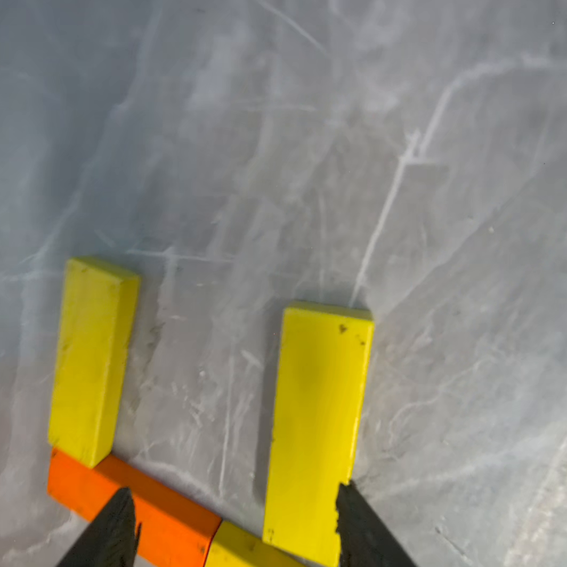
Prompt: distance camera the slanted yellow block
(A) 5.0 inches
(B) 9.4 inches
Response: A

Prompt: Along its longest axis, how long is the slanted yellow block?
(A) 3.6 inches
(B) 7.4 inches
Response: A

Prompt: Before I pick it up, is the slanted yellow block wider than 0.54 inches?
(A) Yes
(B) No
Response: A

